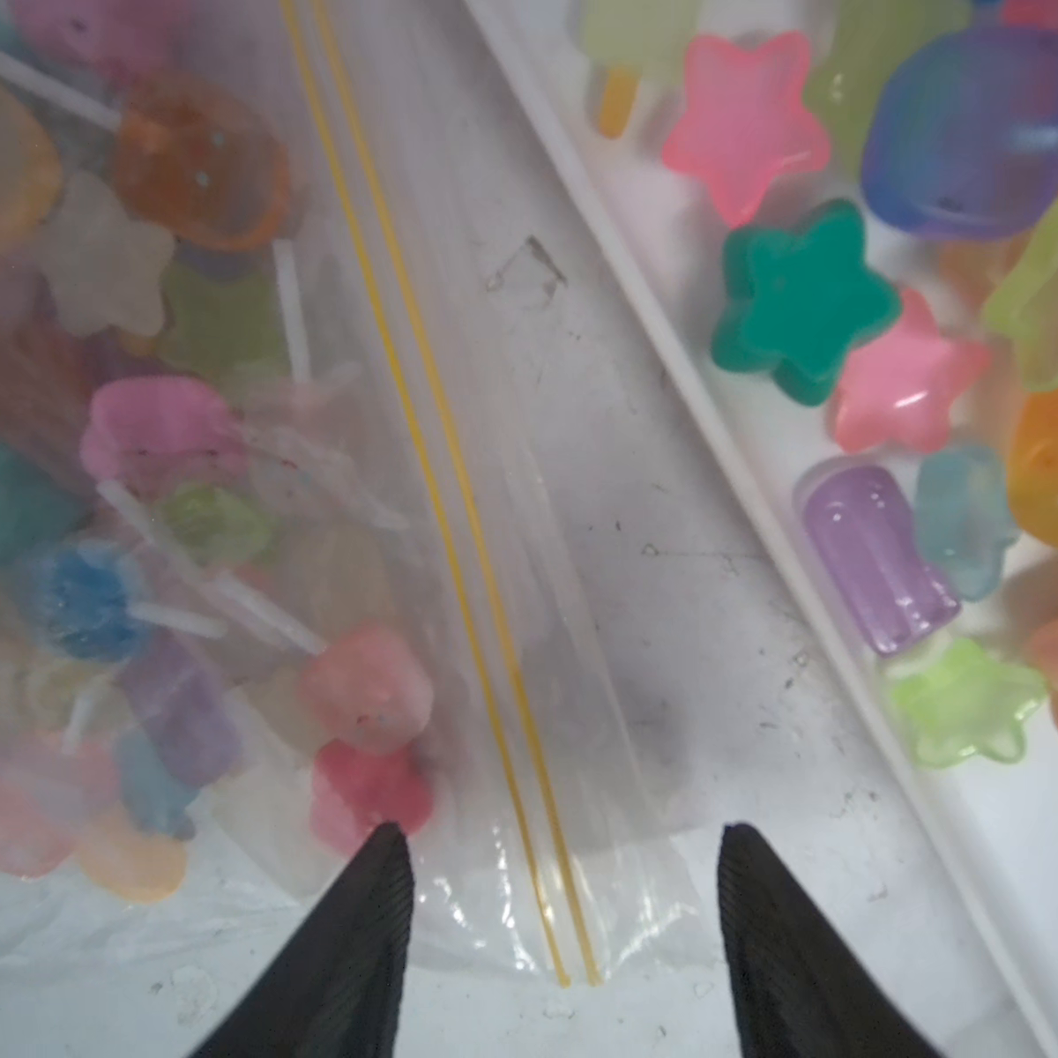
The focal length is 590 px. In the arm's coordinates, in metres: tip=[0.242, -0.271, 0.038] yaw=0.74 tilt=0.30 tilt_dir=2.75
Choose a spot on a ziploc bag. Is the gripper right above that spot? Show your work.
Ziploc bag: pixel (160, 592)
Spot straight below the gripper: (587, 779)
Gap right in the picture ≈ -0.077 m
Gap up in the picture ≈ 0.035 m
Picture right, in the arm's axes = (cos(yaw), sin(yaw)) = (cos(0.74), sin(0.74)) = (0.738, 0.674)
Picture up, in the arm's axes = (-sin(yaw), cos(yaw)) = (-0.674, 0.738)
Move = gap right × picture right + gap up × picture up = -0.077 × (0.738, 0.674) + 0.035 × (-0.674, 0.738) = (-0.080, -0.026) m
Target = tip + move = (0.242, -0.271) + (-0.080, -0.026) = (0.162, -0.297) m
Distance to move = √((-0.080)² + (-0.026)²) = 0.084 m
Lined up (within 0.02 m)? 0.084 ≥ 0.02, so no
